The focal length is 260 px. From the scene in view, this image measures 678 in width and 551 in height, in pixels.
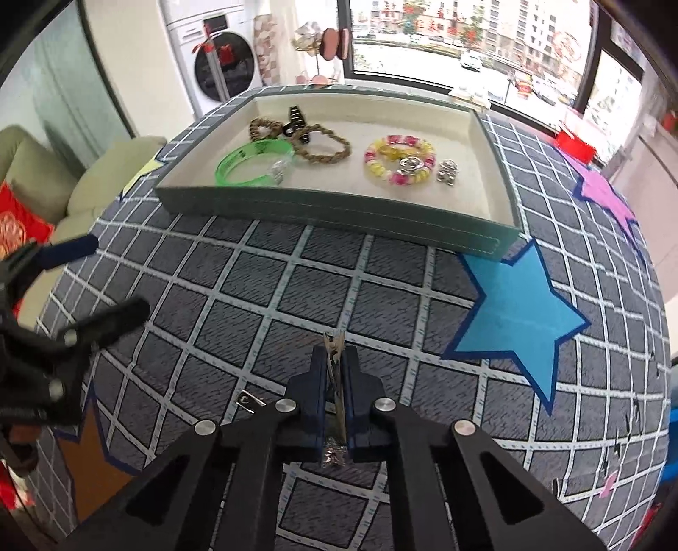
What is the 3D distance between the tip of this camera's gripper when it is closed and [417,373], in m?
0.04

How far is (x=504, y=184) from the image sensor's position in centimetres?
15.7

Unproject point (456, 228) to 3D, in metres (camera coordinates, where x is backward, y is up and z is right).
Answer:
(-0.144, 0.037, 0.076)

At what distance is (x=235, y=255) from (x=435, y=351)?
0.471ft

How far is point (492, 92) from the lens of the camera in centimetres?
115.7

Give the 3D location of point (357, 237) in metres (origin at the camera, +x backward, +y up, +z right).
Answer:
(-0.174, 0.035, 0.018)

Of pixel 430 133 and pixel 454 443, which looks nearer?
pixel 454 443

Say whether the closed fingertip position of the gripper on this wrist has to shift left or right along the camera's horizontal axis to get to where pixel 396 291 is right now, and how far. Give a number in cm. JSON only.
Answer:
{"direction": "right", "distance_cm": 3.7}

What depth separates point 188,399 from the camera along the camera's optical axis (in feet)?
0.41

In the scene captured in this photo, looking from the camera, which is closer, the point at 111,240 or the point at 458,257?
the point at 458,257

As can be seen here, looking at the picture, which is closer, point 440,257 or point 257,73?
point 440,257

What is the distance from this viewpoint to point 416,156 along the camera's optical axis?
20.2 centimetres

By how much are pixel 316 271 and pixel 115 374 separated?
167 mm

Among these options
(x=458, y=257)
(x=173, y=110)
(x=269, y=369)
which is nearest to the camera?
(x=269, y=369)

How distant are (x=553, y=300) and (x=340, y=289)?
158 mm

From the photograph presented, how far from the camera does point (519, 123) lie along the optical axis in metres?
1.19

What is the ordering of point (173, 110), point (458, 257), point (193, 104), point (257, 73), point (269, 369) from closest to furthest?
1. point (269, 369)
2. point (458, 257)
3. point (173, 110)
4. point (193, 104)
5. point (257, 73)

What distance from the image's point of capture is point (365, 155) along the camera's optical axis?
0.678 ft

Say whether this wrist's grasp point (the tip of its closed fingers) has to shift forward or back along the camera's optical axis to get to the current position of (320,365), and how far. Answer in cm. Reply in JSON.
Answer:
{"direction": "back", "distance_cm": 2.7}

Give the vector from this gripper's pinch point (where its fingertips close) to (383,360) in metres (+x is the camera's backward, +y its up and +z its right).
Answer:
(-0.004, -0.001, 0.026)

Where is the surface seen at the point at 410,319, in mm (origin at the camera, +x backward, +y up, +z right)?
(-143, -17, 45)

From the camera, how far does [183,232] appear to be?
19.2cm

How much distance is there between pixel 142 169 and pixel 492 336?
441 millimetres

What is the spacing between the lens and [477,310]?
142mm

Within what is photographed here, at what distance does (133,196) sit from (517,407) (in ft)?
1.37

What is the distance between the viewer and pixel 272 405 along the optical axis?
0.259 ft

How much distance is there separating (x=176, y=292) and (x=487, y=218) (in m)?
0.24
